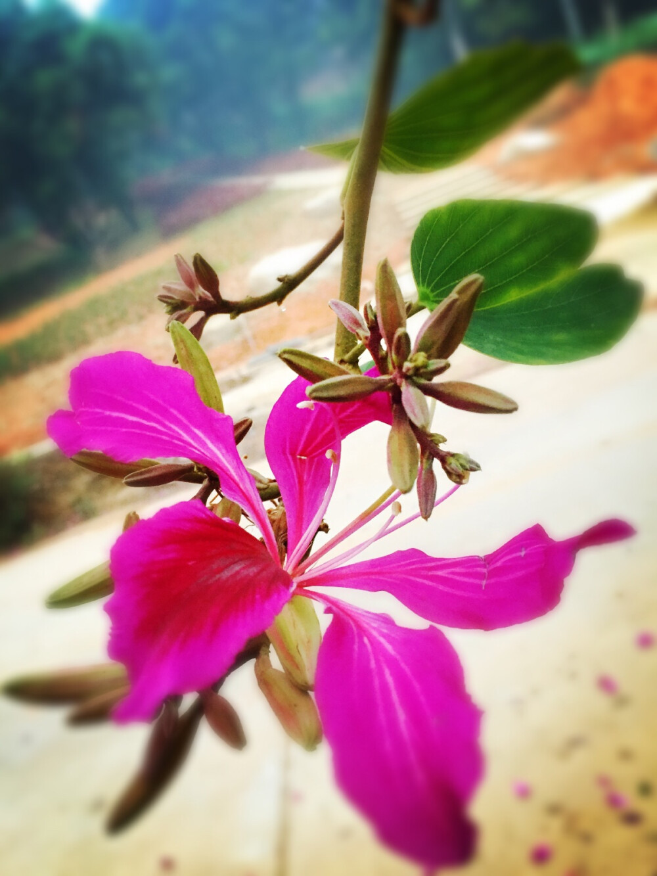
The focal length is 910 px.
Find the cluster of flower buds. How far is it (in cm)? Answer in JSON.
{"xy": [407, 378], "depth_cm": 15.2}
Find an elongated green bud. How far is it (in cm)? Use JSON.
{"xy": [157, 765], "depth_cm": 16.8}
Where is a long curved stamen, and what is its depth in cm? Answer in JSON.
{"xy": [317, 516], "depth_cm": 19.0}
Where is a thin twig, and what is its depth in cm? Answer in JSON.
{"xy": [286, 280], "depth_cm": 20.2}
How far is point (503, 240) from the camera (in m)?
0.180
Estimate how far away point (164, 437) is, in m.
0.179
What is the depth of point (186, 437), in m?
0.178
